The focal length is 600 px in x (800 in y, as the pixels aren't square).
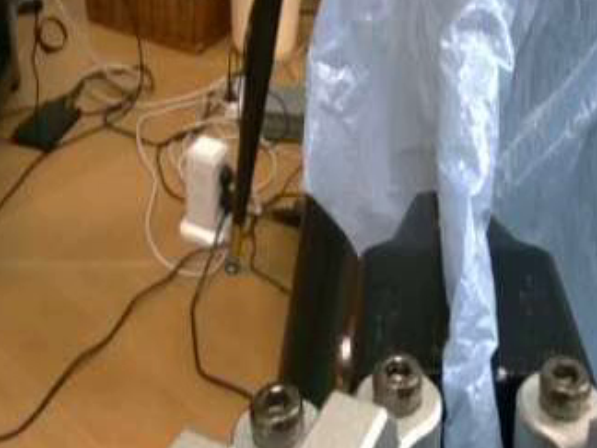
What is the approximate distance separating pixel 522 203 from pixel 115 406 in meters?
0.982

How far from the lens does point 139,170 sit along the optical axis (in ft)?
4.880

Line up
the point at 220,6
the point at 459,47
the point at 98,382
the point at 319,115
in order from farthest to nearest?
1. the point at 220,6
2. the point at 98,382
3. the point at 319,115
4. the point at 459,47

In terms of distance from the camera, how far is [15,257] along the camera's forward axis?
49.09 inches

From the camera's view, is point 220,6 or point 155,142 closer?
point 155,142

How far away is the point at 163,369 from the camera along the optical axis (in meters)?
1.084

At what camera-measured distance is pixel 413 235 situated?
11.5 cm

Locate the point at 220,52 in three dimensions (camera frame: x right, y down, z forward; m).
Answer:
(-0.238, -0.410, 1.965)

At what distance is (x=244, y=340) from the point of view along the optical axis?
1.143 metres

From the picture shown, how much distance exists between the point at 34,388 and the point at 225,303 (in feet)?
1.110

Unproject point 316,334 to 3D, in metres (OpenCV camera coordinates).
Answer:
(0.014, 0.060, 0.433)

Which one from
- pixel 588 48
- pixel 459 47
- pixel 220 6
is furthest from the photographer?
pixel 220 6

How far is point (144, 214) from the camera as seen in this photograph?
1.371m

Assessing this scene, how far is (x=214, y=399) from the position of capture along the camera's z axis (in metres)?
1.045

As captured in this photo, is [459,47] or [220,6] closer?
[459,47]

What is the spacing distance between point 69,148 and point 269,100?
48.9cm

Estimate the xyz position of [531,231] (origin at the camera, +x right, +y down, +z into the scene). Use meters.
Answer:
(0.056, 0.001, 0.137)

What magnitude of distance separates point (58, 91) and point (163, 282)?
68.8 centimetres

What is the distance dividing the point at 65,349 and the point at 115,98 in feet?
2.396

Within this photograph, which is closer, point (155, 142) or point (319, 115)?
point (319, 115)

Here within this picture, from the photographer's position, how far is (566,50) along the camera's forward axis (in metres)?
0.124

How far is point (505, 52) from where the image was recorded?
102 mm

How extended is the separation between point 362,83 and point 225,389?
96.2 centimetres
